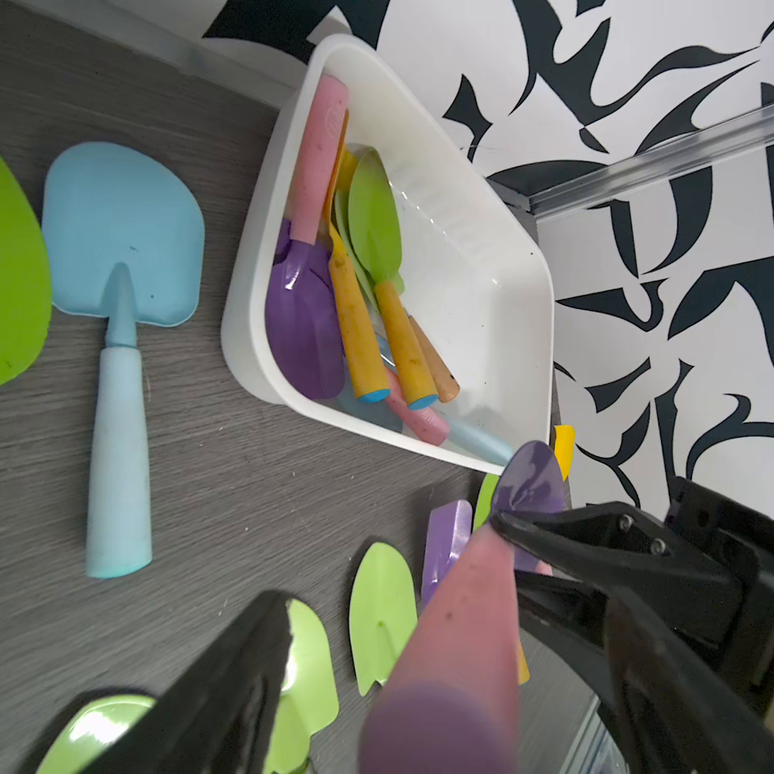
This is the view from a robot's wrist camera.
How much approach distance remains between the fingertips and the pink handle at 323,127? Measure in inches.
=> 10.1
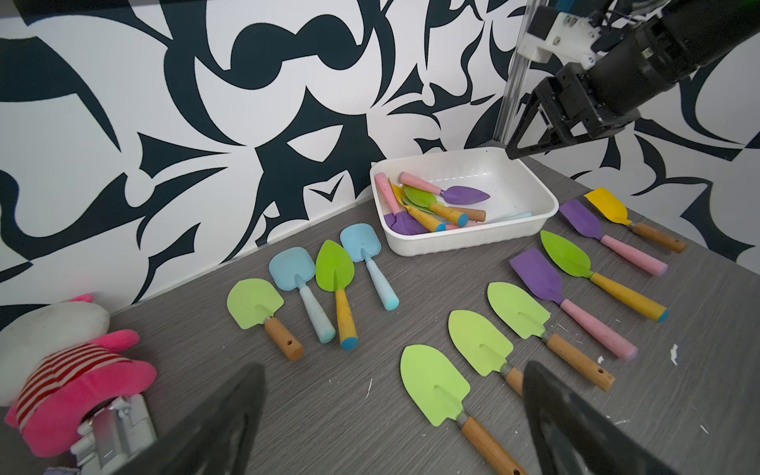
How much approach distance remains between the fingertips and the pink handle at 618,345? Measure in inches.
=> 7.9
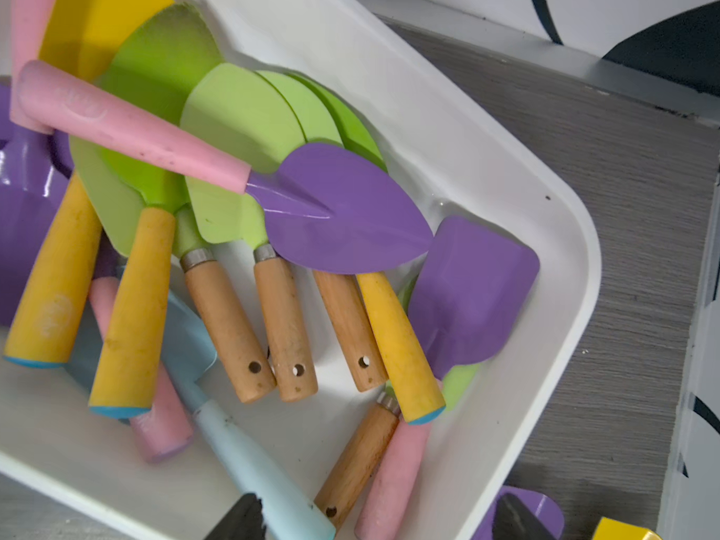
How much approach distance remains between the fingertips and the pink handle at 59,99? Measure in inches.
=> 4.8
